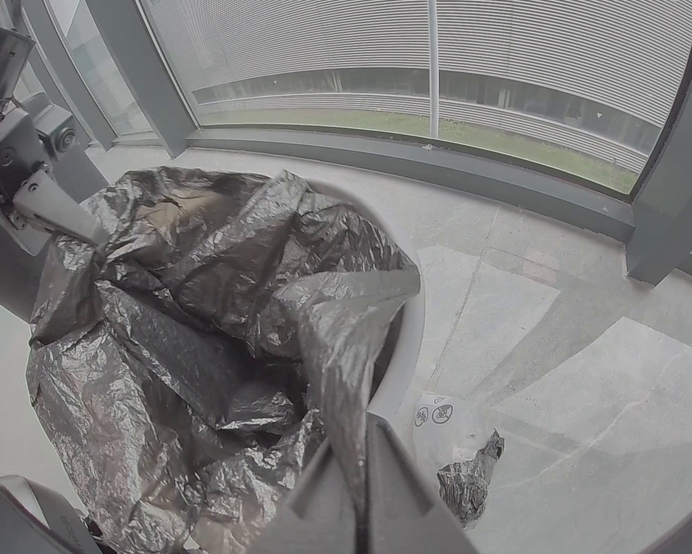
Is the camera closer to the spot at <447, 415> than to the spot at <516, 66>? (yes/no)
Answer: yes
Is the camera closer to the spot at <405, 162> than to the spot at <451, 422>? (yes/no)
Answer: no
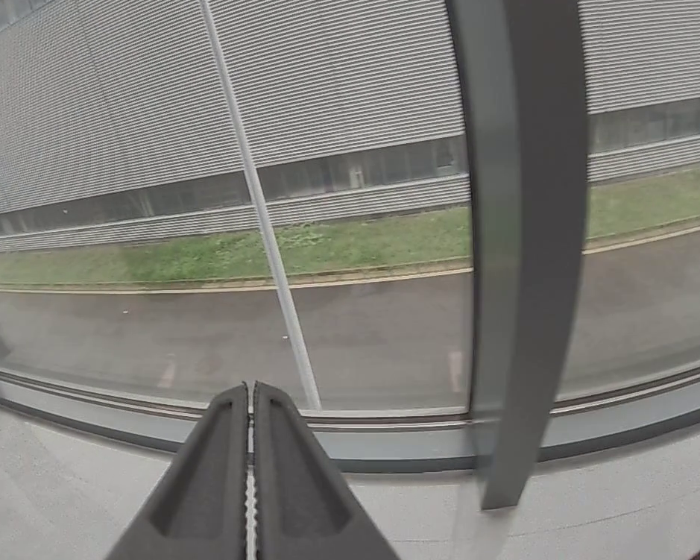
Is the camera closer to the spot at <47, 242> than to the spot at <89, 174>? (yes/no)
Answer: no
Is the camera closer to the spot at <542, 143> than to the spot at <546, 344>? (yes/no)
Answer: yes
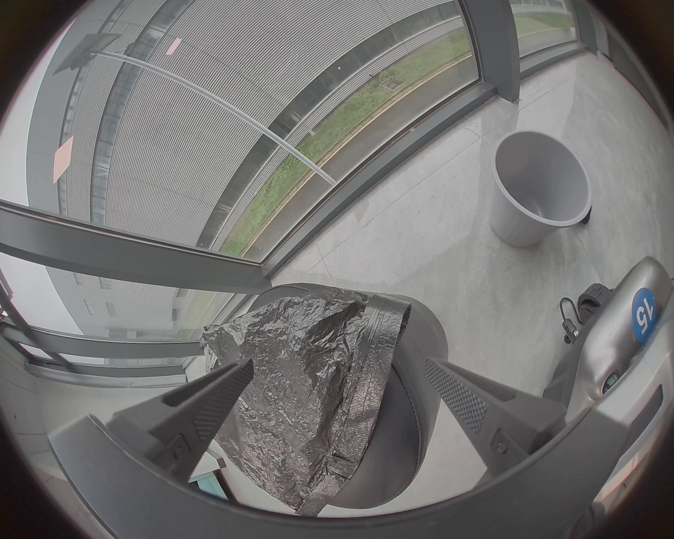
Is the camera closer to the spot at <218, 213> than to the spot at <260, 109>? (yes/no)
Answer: no
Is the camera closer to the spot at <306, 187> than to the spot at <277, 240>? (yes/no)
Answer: yes
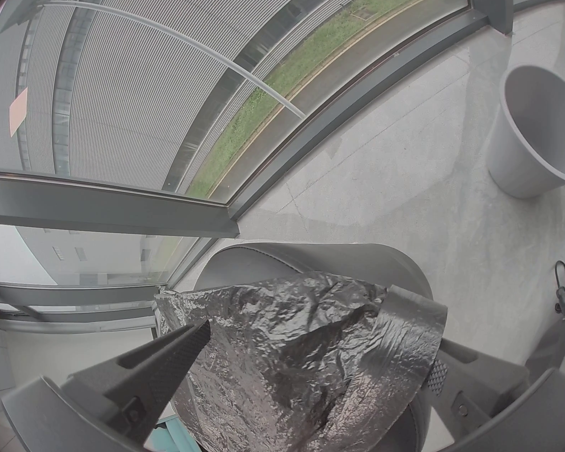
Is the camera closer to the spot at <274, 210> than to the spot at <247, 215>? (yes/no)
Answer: yes
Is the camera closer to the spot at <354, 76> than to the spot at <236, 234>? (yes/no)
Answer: yes
